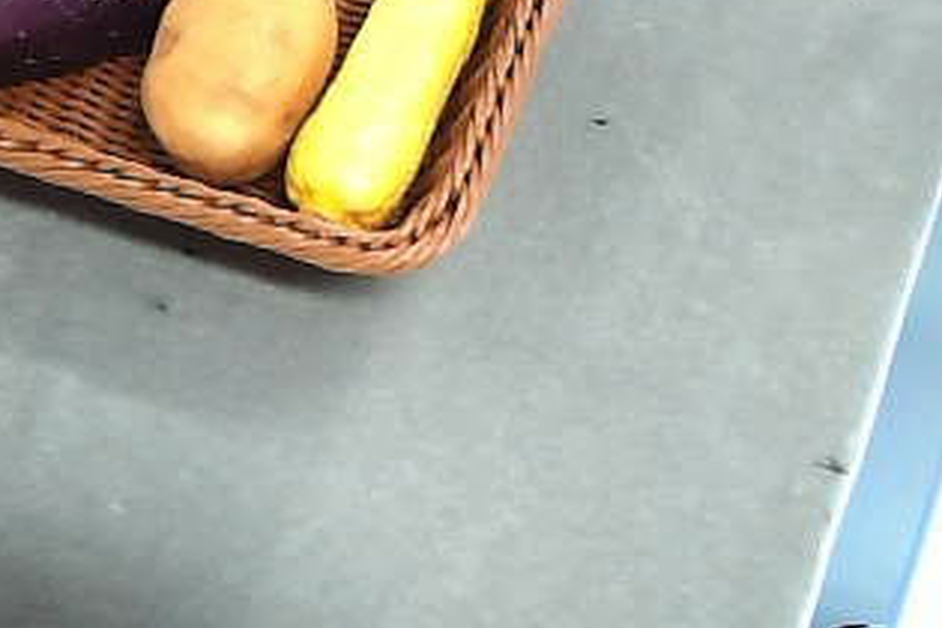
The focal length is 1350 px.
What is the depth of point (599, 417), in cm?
48.3
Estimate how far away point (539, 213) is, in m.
0.512
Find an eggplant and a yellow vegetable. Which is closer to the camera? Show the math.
Eggplant: pixel (82, 7), depth ~ 50.3 cm
Yellow vegetable: pixel (354, 157), depth ~ 44.7 cm
Comparison: 44.7 < 50.3
Answer: yellow vegetable
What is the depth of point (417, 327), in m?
0.499
